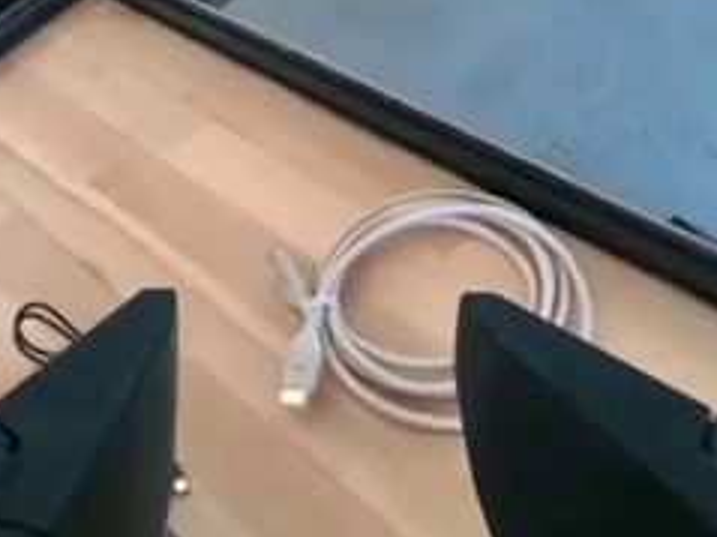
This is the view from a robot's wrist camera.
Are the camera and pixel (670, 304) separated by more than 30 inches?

Nope

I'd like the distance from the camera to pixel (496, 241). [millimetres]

I'd say 575 millimetres.

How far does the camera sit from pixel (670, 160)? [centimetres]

168.2 centimetres, roughly.

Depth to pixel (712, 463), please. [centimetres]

Looks like 7.3 centimetres.

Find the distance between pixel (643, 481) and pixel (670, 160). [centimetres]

approx 169.4 centimetres

